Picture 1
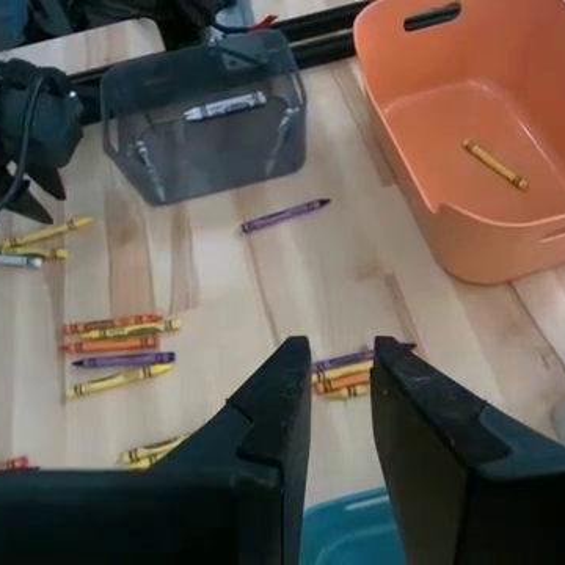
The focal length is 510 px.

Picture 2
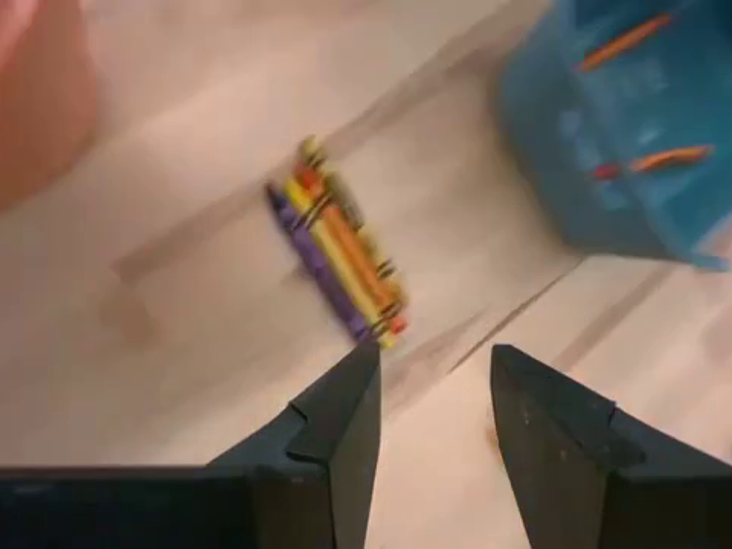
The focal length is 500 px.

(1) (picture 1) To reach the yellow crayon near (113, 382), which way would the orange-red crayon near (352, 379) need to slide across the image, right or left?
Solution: Left.
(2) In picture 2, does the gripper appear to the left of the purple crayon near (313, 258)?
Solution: No.
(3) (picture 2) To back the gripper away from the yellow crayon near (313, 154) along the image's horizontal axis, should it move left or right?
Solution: Right.
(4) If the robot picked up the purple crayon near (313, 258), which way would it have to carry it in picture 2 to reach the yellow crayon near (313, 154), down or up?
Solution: Up.
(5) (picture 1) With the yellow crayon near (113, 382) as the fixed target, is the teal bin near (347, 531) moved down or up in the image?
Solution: Up.
